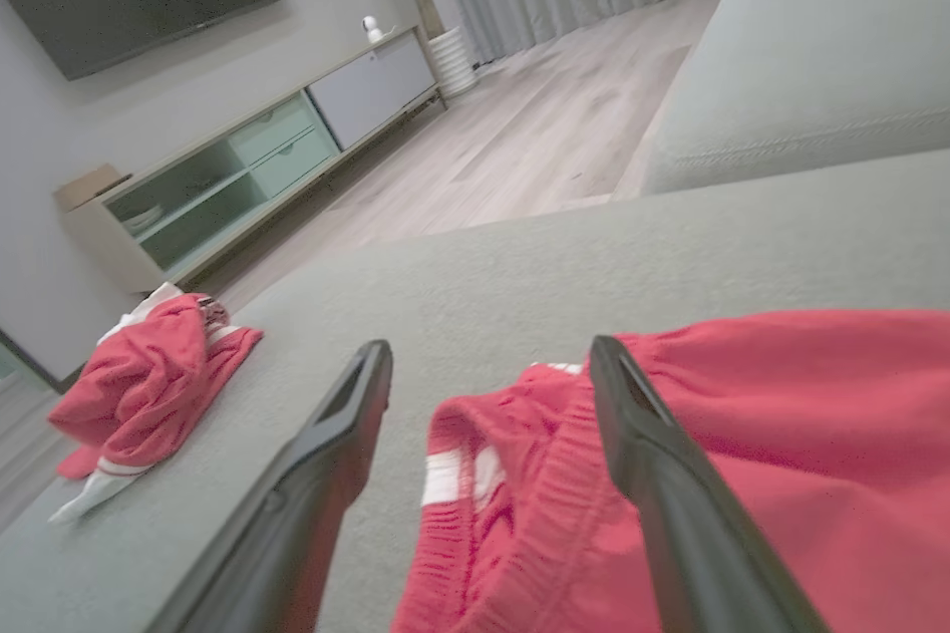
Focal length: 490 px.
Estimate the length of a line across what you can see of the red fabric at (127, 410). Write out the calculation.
Physical span ~ 15.8 cm
Edge pixels: (79, 477), (202, 310)
Apparent span = sqrt((202 - 79)**2 + (477 - 310)**2) = 207 px
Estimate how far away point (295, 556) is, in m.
0.063
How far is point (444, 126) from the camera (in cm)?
260.9
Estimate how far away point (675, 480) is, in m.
0.070
